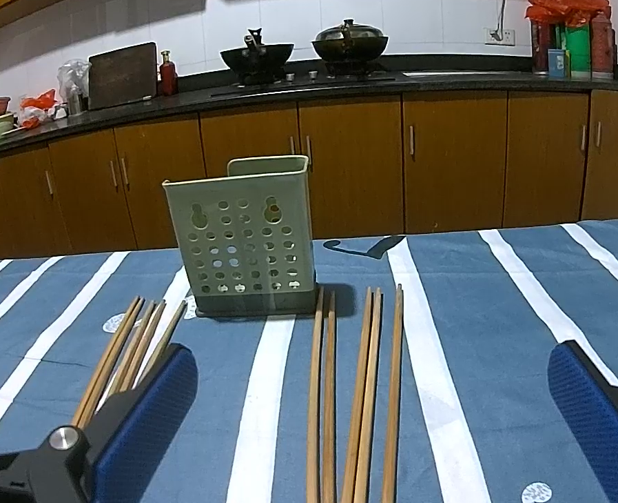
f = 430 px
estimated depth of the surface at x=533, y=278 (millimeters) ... 432
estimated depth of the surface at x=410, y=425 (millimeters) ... 276
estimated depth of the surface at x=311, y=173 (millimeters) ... 1609
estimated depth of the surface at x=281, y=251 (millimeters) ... 402
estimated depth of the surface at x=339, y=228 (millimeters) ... 1704
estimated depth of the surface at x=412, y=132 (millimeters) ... 1519
